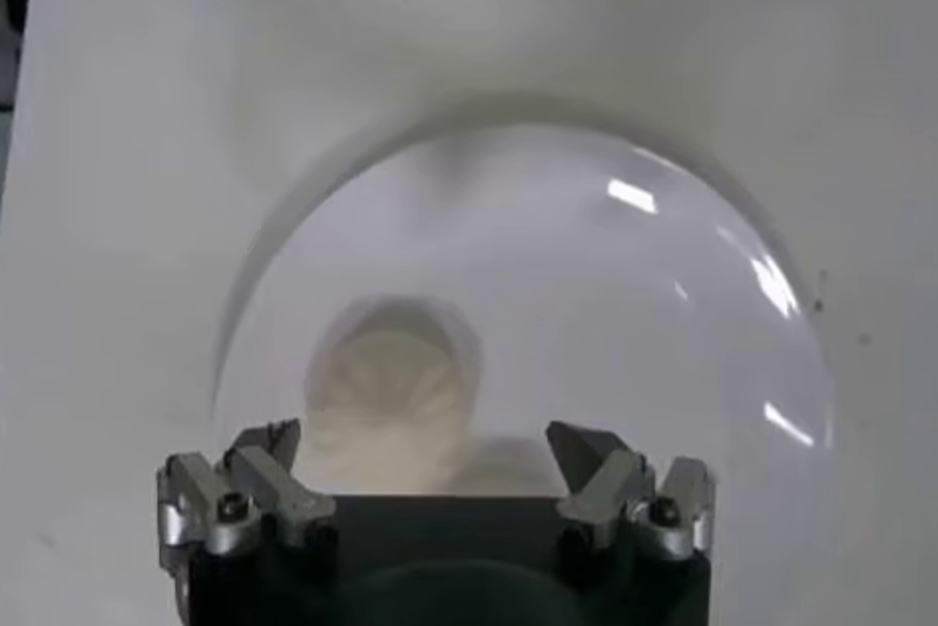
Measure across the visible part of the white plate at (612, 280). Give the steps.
Actual span ~ 30.4 cm
Edge pixels: (291, 237), (826, 454)
Span in the image = sqrt((826 - 291)**2 + (454 - 237)**2) = 577 px
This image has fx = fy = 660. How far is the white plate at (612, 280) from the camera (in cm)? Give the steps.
Distance from the camera = focal length * actual span / span in the image = 660 * 30.4 / 577 = 34.8 cm
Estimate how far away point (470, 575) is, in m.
0.135
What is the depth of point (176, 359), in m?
0.341
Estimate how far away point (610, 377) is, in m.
0.351
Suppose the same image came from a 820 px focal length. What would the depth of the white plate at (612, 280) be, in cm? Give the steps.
Distance from the camera = focal length * actual span / span in the image = 820 * 30.4 / 577 = 43.2 cm
